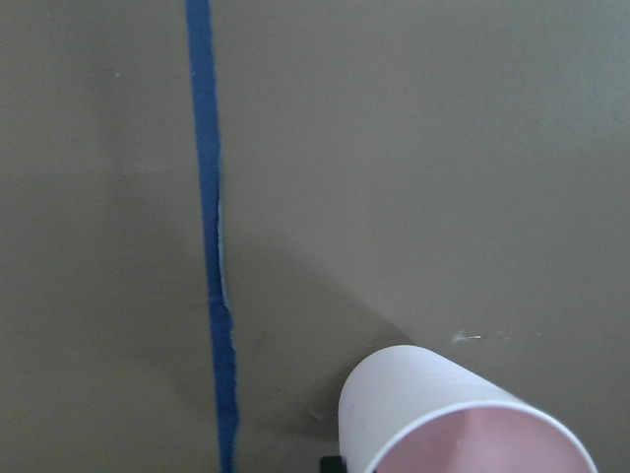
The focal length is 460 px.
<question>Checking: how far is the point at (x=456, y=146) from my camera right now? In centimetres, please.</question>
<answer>23.4 cm</answer>
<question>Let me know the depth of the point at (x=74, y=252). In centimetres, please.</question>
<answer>20.2 cm</answer>
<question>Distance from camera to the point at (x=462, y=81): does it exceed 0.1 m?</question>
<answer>yes</answer>
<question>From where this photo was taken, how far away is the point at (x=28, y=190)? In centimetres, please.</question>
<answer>19.5 cm</answer>
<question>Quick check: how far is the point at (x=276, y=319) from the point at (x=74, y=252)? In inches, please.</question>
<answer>3.8 in</answer>
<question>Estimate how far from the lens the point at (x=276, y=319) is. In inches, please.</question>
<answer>8.8 in</answer>
